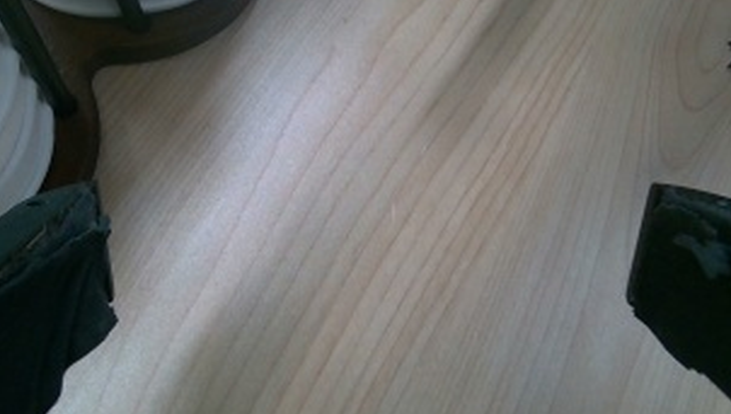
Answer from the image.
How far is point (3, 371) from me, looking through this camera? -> Looks like 0.060m.
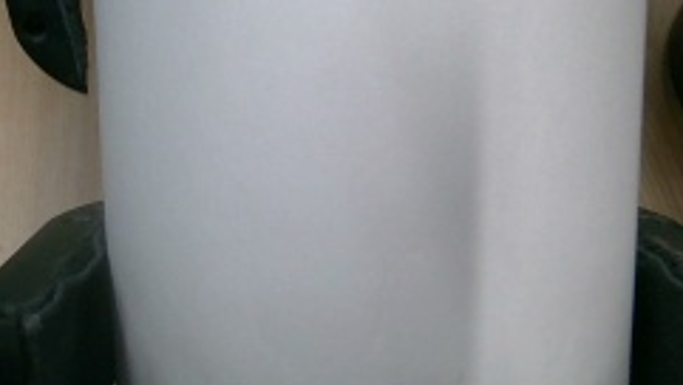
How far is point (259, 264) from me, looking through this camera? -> Looks like 0.062m.
